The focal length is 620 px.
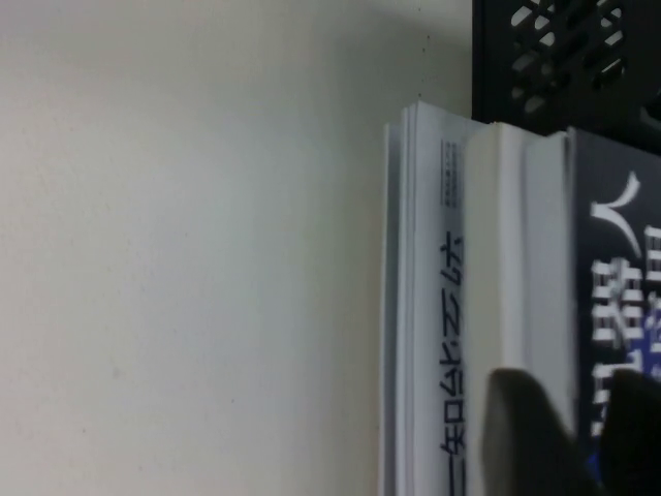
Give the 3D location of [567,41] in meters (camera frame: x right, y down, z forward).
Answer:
(0.120, -0.107, 0.314)

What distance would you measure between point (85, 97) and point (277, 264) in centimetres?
10.7

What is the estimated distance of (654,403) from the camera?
0.099 metres

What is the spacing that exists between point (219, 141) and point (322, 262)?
76mm

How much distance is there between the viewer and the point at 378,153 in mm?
340

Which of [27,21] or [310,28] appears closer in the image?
[27,21]

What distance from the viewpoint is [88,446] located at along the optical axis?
0.755 feet

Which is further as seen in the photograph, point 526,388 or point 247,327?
point 247,327

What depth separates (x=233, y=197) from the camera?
0.283 m

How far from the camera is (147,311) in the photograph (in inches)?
9.87

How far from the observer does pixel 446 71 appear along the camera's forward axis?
385 millimetres

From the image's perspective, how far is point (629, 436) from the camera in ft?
0.345

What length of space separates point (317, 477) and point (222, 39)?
0.206 meters

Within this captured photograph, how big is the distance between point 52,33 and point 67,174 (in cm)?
5.6

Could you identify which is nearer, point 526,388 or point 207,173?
point 526,388

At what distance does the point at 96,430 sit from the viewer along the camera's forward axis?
232 millimetres

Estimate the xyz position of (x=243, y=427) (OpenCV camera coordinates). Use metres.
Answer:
(-0.035, 0.073, 0.266)
